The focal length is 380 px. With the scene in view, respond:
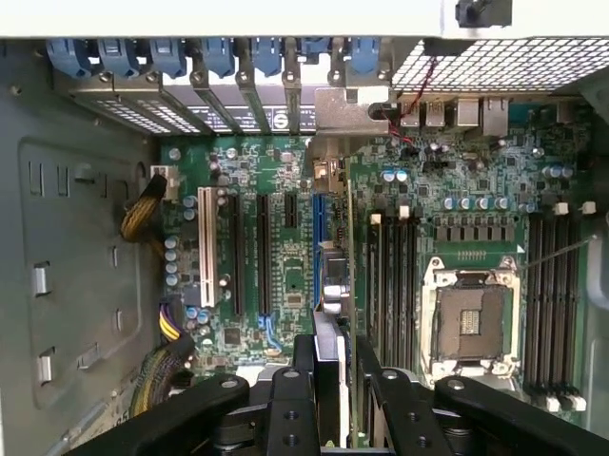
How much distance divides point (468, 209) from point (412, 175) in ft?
0.163

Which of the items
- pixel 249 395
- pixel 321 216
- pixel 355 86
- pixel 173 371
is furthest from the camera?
pixel 321 216

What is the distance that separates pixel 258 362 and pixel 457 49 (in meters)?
0.241

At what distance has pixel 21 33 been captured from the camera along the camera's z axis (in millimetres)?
120

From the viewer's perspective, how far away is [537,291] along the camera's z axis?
0.283m

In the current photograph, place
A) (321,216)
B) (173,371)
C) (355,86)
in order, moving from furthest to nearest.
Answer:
(321,216) → (173,371) → (355,86)

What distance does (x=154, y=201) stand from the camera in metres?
0.213

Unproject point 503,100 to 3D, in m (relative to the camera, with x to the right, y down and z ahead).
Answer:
(0.131, -0.087, 0.244)

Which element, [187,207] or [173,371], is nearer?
[173,371]

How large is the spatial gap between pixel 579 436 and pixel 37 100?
21.1 cm

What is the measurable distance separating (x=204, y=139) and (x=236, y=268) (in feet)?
0.321

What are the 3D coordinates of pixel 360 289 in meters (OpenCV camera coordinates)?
(0.042, 0.043, 0.283)

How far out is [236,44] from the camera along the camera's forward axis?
0.158m

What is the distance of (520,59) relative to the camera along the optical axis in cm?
18.2

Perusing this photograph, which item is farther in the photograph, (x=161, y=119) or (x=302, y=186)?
(x=302, y=186)

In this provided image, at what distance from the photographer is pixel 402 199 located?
0.276 m

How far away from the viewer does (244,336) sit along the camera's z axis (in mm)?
285

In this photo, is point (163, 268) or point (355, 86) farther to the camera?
point (163, 268)

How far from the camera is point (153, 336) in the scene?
27.2cm

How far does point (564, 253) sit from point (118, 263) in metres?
0.315

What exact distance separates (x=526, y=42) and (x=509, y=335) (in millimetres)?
215

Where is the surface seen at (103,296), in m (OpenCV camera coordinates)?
(-0.112, 0.036, 0.207)

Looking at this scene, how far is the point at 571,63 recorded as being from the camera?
0.189 metres
